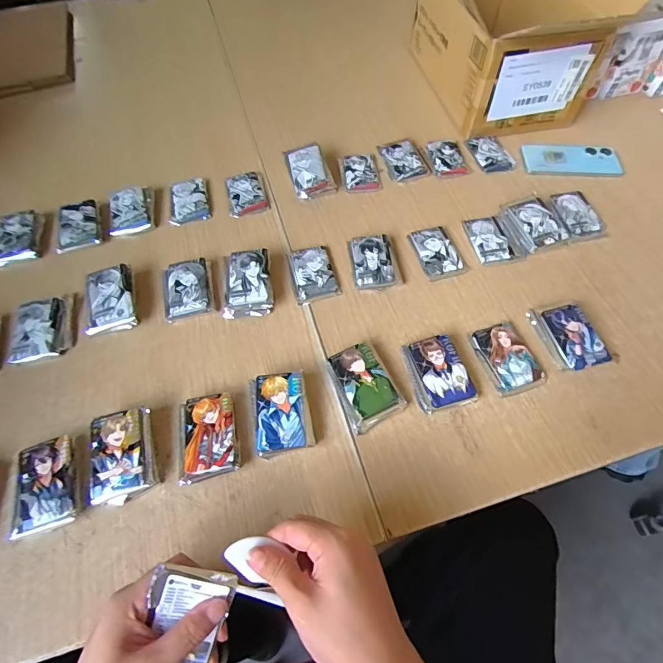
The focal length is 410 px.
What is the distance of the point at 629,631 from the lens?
3.087 feet

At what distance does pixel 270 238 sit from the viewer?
61.9cm

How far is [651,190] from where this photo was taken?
656mm

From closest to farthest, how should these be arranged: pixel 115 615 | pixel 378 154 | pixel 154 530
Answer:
pixel 115 615
pixel 154 530
pixel 378 154

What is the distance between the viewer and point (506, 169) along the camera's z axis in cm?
69.3

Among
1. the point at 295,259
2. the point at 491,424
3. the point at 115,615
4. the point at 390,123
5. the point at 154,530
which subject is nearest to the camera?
the point at 115,615

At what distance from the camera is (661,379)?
0.491m

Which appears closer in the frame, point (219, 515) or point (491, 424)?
point (219, 515)

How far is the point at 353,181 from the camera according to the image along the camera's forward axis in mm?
674

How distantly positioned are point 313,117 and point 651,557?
1.283 meters

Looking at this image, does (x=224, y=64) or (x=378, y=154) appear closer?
(x=378, y=154)

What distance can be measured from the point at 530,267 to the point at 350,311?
27.2 centimetres

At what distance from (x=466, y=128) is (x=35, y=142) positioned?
77.5 cm

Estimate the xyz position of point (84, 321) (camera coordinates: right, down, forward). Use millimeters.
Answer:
(-311, -12, 511)

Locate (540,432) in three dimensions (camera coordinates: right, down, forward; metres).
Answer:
(0.238, 0.115, 0.462)

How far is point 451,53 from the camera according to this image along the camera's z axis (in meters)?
0.750

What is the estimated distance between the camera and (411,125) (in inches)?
31.21

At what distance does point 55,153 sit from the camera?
786 mm

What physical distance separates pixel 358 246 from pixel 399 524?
0.365 metres

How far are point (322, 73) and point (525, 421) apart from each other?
813mm

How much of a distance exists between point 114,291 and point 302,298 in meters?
0.238

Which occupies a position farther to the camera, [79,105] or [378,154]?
[79,105]

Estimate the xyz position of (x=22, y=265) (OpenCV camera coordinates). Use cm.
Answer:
(-40.4, -8.6, 53.0)
